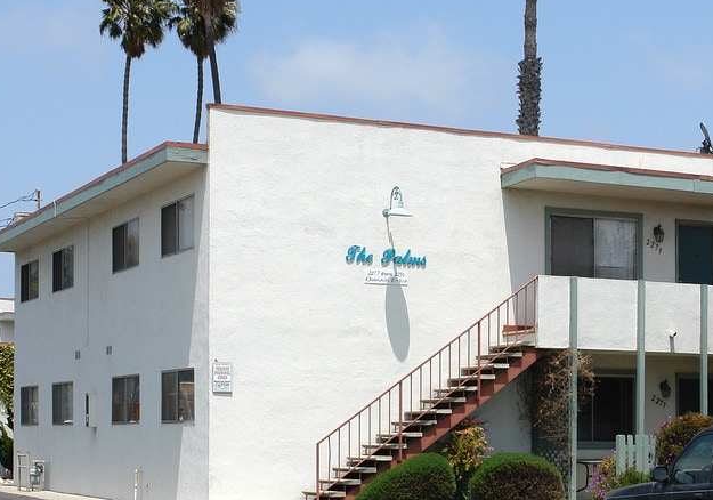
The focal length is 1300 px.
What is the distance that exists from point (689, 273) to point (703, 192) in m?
1.94

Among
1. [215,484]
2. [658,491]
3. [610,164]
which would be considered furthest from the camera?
[610,164]

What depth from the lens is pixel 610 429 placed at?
82.8 feet

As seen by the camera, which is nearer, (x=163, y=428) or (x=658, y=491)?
(x=658, y=491)

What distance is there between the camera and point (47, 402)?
3004 cm

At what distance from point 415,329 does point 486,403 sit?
1992 millimetres

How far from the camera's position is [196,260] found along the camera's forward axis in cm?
2246

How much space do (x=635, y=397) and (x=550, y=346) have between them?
263cm

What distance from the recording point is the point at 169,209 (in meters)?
23.8

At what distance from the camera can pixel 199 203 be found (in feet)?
73.7

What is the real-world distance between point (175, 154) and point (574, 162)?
7802 mm

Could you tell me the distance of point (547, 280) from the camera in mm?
23299

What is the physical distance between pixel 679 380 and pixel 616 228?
3385 millimetres

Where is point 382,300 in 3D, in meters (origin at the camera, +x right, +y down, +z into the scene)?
(0.47, 0.91, 23.29)

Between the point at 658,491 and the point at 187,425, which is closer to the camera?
the point at 658,491

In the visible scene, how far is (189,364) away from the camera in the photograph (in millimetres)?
22566

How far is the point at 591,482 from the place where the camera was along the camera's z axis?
22.7 meters

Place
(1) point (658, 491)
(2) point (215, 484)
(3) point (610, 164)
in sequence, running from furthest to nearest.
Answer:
(3) point (610, 164)
(2) point (215, 484)
(1) point (658, 491)

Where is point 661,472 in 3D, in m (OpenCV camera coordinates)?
(3.11, 2.27, 13.28)

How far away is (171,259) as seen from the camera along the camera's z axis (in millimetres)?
23581

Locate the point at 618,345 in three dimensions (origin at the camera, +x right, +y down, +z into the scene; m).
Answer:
(4.79, 1.74, 23.81)

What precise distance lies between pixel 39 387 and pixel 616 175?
48.2 feet
